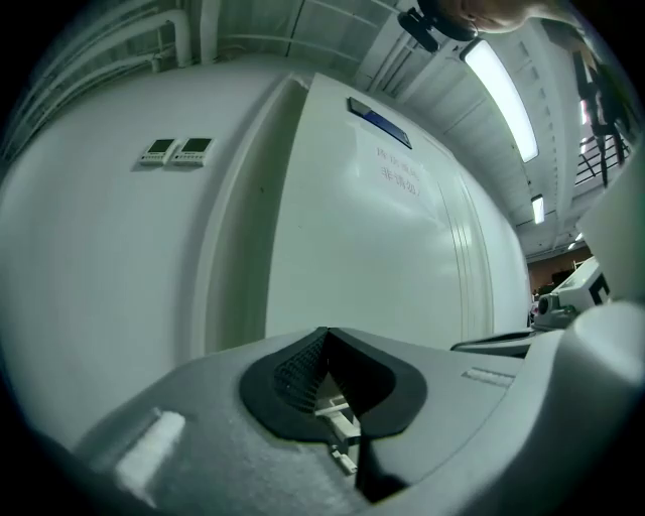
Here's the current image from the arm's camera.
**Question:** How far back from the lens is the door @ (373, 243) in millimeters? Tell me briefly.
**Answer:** Roughly 249 mm from the viewpoint.

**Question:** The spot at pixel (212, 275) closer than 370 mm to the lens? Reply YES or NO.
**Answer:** YES

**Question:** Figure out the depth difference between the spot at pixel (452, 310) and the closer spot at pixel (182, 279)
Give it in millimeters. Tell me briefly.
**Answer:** The spot at pixel (452, 310) is 141 mm farther back.

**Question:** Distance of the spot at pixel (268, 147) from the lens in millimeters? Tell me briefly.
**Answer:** It's about 273 mm away.

